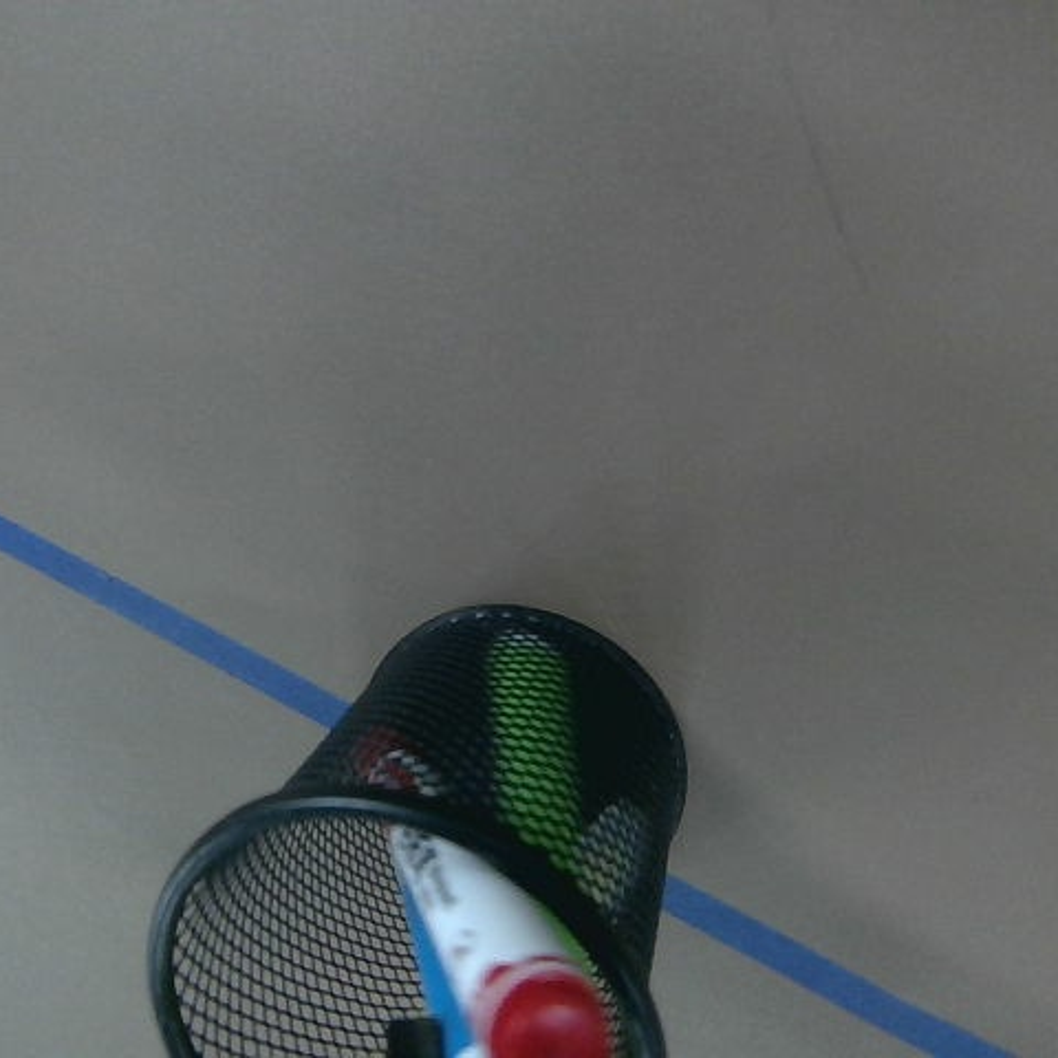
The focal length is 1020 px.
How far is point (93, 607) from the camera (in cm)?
28.4
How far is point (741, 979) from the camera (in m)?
0.249
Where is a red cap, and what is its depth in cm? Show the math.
Position in the image: (541, 1008)
Endpoints: (477, 1008), (602, 1008)
Size in the image = 602 - 477 = 125 px
Real size ≈ 1.6 cm
Distance from the camera = focal length * real size / size in the image = 1020 * 1.6 / 125 = 13.1 cm
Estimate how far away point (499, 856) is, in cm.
15.0
